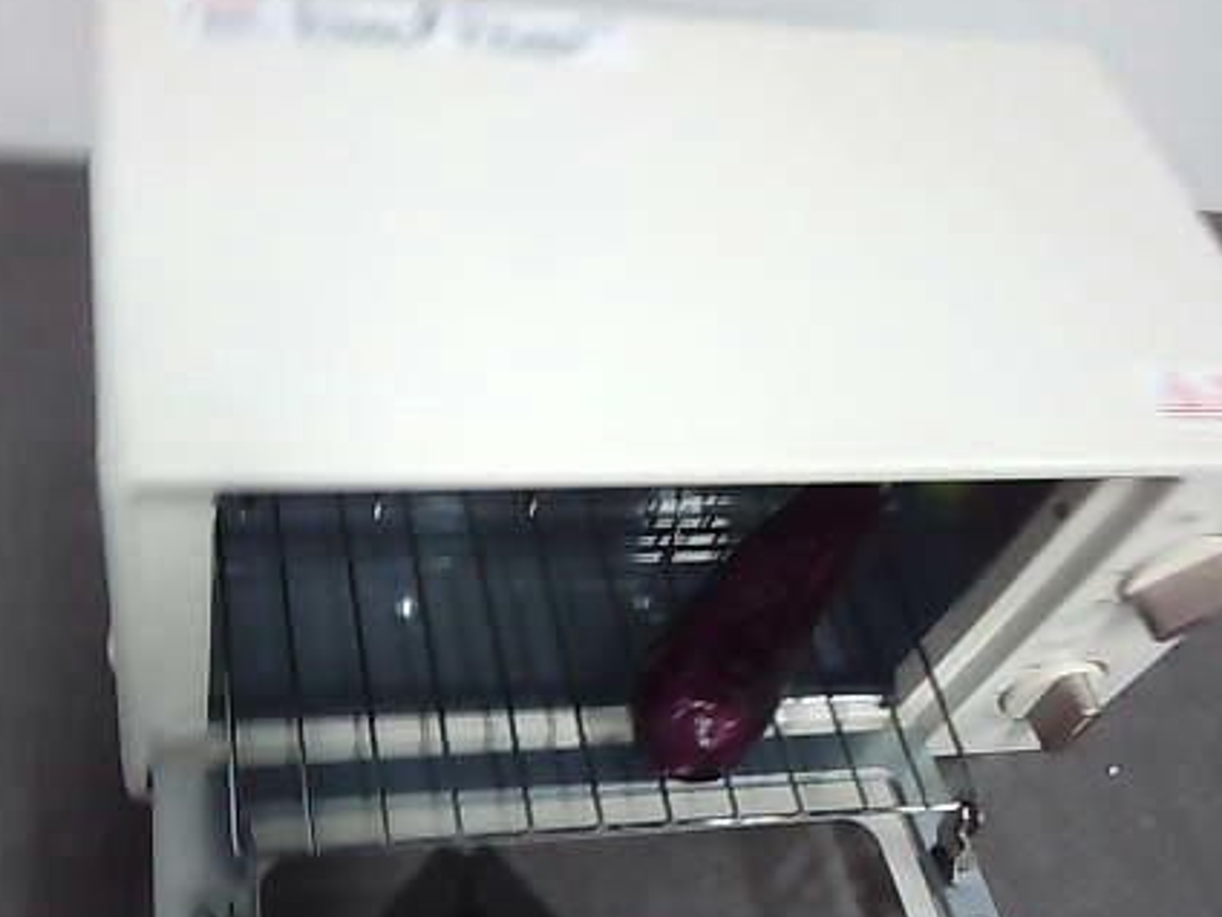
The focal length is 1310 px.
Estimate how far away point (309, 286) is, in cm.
34.6
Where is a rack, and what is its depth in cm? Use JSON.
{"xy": [425, 638], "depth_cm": 49.9}
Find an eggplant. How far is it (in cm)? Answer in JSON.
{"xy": [719, 661], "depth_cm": 40.9}
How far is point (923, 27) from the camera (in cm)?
69.5
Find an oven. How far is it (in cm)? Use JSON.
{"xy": [494, 301], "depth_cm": 35.5}
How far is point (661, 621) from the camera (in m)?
0.53
